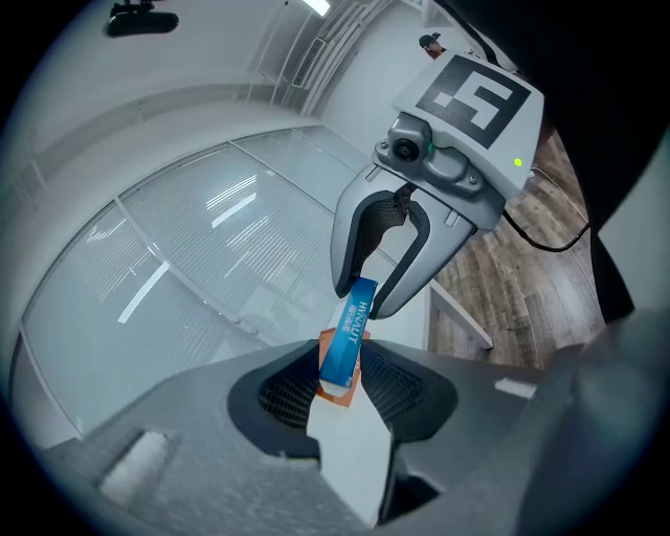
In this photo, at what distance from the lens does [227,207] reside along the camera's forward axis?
0.858 metres

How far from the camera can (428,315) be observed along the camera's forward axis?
0.363m

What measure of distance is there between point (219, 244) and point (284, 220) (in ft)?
1.484

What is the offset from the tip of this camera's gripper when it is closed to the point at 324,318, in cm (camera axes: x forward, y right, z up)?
(78.1, -8.5, -25.9)

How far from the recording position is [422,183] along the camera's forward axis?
9.7cm

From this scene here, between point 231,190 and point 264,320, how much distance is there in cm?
90.8

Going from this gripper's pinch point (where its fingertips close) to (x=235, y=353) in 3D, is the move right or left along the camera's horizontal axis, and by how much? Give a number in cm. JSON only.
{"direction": "left", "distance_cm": 48.1}

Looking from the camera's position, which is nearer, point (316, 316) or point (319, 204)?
point (316, 316)

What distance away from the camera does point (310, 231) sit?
1.119 meters

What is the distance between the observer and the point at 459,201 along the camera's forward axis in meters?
0.087

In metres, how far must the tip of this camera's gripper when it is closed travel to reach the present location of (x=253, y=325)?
0.753

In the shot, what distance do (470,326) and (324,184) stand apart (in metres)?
1.578

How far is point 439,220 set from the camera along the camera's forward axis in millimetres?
93

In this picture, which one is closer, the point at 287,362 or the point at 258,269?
the point at 287,362

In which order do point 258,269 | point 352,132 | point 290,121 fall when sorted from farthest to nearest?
point 352,132 → point 290,121 → point 258,269

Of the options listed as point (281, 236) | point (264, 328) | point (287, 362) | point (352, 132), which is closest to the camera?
point (287, 362)

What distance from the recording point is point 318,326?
857mm

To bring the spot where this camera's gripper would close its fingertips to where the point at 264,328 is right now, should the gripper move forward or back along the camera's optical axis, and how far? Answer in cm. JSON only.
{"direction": "forward", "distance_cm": 60.0}

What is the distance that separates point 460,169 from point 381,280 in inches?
50.64

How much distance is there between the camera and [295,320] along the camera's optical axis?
2.646ft

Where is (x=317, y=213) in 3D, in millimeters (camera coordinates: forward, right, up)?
(1238, -158, 426)

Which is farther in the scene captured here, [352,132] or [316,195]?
[352,132]

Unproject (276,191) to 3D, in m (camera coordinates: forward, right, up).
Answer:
(1.119, -0.470, 0.581)

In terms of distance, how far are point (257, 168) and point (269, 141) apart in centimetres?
58.4

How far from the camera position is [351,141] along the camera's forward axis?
2559 millimetres

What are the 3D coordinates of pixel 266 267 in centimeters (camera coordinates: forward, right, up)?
(84.5, -39.9, -1.2)

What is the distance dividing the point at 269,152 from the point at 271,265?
1.232 meters
